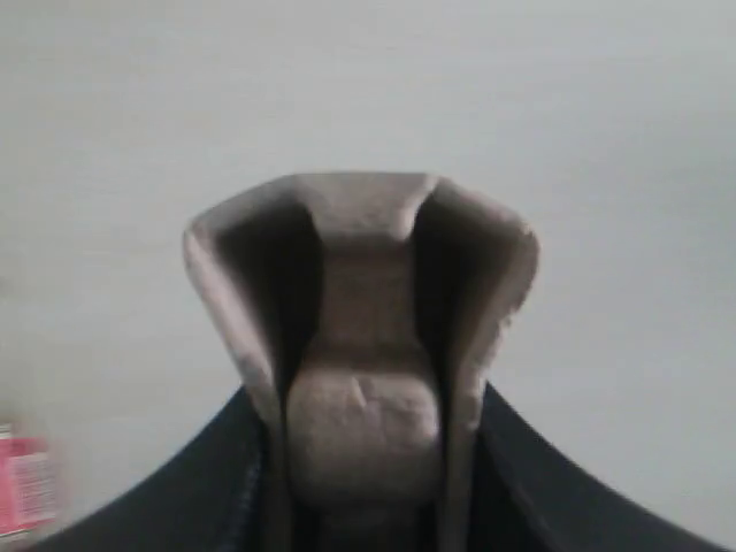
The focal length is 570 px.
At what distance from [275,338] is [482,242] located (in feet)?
0.13

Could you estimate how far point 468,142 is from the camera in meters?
0.40

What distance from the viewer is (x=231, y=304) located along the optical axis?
0.308 feet

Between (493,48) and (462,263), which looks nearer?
(462,263)

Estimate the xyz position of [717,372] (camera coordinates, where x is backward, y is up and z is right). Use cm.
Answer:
(-36.3, -7.6, 22.2)

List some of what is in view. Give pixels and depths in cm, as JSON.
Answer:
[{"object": "red label", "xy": [22, 483], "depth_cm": 32.0}]

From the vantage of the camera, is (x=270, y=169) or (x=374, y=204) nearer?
(x=374, y=204)

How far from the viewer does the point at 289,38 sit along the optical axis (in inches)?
16.08

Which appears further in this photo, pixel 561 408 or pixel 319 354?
pixel 561 408

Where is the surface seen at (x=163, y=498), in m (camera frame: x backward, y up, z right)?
(-0.070, -0.030, -0.025)

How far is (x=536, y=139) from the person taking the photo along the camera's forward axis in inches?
16.01

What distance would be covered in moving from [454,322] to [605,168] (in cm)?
34.5

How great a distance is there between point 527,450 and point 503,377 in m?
0.28

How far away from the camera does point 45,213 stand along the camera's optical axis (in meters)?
0.36

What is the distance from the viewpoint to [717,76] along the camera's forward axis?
1.433 feet

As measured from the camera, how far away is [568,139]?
0.41 metres

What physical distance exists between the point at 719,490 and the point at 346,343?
13.49 inches

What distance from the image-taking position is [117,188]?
0.37 meters
